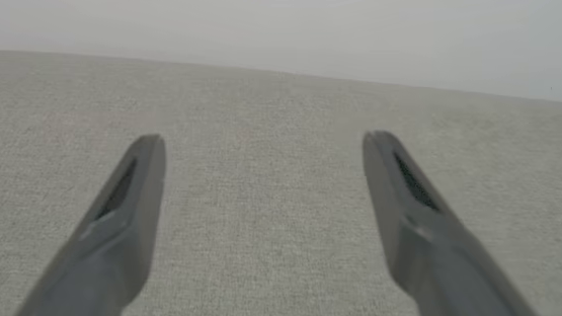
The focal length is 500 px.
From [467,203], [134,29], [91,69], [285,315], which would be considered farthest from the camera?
[134,29]

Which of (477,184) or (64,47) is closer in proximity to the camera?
(477,184)

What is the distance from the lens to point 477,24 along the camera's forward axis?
705 millimetres

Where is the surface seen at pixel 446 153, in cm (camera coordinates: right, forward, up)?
(13.4, 41.3, 0.4)

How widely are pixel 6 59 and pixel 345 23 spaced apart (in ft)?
1.402

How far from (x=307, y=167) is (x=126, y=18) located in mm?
409

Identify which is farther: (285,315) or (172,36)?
(172,36)

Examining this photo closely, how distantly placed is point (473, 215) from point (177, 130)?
224mm

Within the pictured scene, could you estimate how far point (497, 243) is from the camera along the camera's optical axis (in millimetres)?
331

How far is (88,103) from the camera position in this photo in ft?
1.387

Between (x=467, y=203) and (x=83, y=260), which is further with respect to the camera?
(x=467, y=203)

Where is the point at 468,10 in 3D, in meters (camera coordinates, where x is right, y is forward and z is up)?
(0.266, 0.690, 0.207)

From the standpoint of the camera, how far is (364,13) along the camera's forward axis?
0.679m

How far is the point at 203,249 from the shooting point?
0.297 meters

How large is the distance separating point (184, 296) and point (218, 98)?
21.8 centimetres

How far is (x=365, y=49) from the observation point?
710 mm

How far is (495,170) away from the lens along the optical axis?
0.398m

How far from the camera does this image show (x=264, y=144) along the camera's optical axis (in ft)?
1.288

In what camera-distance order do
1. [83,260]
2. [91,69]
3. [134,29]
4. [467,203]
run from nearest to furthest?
[83,260], [467,203], [91,69], [134,29]

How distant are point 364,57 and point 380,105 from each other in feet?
0.851

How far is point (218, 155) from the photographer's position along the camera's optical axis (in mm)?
374

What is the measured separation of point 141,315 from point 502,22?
2.135ft

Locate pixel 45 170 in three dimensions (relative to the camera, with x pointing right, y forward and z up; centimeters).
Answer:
(-15.8, 34.0, -0.8)
